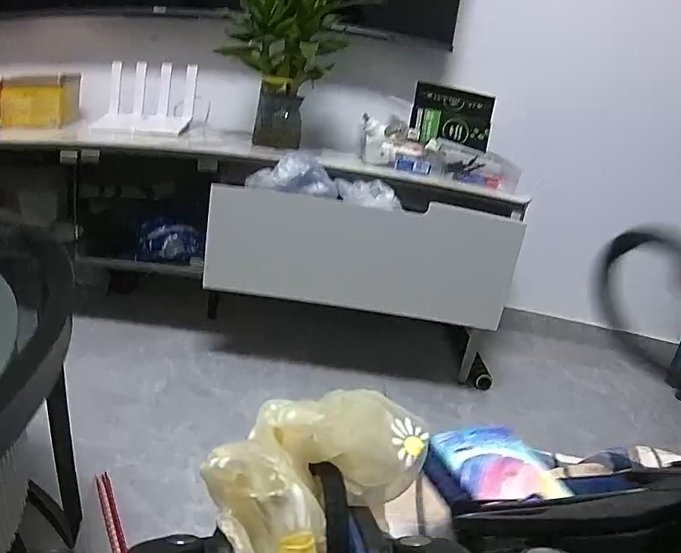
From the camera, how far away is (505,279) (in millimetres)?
1090

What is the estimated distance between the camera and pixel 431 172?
1.166 meters

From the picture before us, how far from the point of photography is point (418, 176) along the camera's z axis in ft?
3.700

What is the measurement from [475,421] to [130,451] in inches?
26.42

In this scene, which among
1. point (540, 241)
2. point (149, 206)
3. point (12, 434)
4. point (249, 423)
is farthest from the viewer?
point (540, 241)

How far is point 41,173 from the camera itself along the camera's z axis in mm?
1126

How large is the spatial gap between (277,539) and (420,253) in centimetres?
96.4

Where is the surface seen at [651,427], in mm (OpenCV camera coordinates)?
(761, 331, 1248)

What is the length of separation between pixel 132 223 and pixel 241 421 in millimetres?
487

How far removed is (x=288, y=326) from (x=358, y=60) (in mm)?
662

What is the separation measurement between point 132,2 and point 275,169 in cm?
61.9

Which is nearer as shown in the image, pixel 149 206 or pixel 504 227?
pixel 504 227

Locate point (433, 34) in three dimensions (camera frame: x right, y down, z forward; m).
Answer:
(0.220, -0.572, 1.287)

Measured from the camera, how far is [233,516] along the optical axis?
121 millimetres

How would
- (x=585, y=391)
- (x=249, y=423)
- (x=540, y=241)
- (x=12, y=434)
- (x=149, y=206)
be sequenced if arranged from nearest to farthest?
(x=12, y=434) → (x=249, y=423) → (x=149, y=206) → (x=585, y=391) → (x=540, y=241)

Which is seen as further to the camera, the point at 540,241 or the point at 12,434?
the point at 540,241

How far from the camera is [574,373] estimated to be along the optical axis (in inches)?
56.54

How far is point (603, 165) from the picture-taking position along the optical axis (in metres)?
1.450

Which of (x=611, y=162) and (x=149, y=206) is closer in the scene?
(x=149, y=206)

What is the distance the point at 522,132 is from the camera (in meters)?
1.427

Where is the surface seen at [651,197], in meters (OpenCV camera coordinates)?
(0.864, -0.252, 1.473)

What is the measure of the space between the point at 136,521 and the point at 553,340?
125.4 centimetres

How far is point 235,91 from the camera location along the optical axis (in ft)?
4.434
